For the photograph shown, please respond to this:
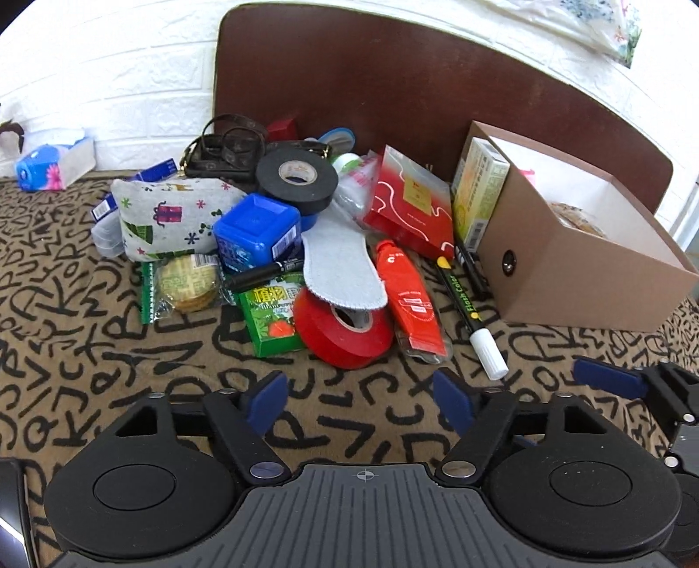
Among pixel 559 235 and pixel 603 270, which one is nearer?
pixel 559 235

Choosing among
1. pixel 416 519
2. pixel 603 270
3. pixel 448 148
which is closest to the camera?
pixel 416 519

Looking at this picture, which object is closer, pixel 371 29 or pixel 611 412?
pixel 611 412

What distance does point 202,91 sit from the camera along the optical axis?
1.170 feet

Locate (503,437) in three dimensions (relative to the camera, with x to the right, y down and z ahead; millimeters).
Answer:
(35, 35, 71)

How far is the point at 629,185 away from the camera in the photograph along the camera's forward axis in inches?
17.53

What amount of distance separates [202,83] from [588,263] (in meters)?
0.52

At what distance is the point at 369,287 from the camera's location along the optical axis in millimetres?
228

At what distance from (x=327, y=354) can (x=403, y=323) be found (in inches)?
2.22

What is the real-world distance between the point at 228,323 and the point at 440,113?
38.2cm

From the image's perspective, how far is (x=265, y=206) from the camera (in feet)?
0.82

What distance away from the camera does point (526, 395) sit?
23.6 centimetres

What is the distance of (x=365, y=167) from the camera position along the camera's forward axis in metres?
0.36

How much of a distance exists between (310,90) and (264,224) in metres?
0.26

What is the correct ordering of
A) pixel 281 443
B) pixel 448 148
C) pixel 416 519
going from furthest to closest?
pixel 448 148
pixel 281 443
pixel 416 519

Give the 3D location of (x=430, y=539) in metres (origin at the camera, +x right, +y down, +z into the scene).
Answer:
(0.011, 0.038, 0.041)

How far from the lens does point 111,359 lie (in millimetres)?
183

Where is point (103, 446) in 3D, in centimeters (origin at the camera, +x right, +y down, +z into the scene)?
(-6.3, 3.6, 5.4)

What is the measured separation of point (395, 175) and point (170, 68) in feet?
1.21

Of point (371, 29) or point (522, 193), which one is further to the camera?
point (371, 29)

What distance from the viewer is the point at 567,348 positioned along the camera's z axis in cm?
28.3

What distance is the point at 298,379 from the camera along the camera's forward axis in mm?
211

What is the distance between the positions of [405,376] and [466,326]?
0.260 feet
